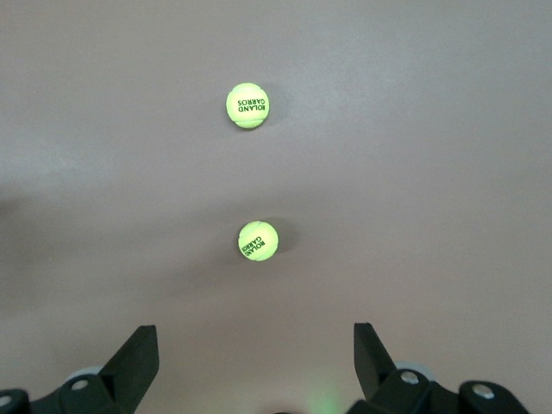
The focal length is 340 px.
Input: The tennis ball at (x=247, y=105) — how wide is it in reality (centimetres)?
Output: 6.6
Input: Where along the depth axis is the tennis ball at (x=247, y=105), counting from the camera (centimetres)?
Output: 50.5
